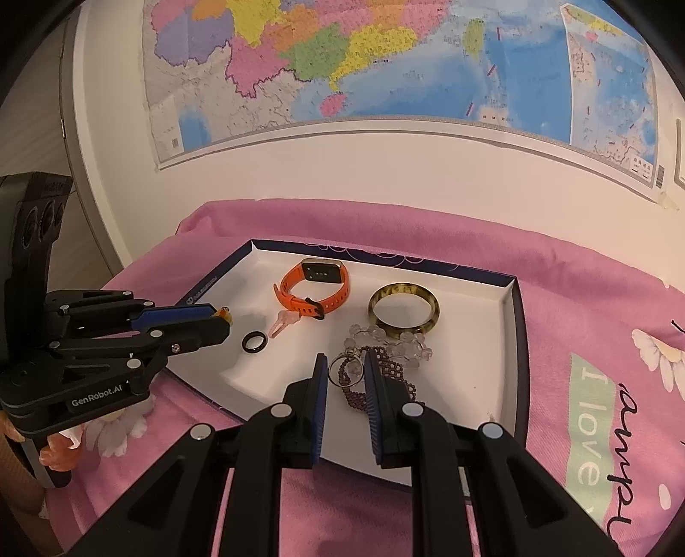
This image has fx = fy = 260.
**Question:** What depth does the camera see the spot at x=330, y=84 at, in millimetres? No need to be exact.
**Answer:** 242 millimeters

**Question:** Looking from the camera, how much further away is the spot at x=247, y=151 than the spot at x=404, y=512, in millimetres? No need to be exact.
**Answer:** 248 millimeters

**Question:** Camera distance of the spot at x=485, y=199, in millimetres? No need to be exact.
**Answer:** 256 millimeters

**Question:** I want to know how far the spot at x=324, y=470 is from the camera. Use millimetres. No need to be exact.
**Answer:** 134 millimeters

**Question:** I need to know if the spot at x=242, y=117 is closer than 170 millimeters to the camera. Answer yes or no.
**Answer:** no

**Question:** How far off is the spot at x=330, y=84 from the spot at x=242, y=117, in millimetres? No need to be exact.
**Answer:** 162 millimeters

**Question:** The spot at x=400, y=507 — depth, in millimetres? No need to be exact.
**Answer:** 111 millimeters

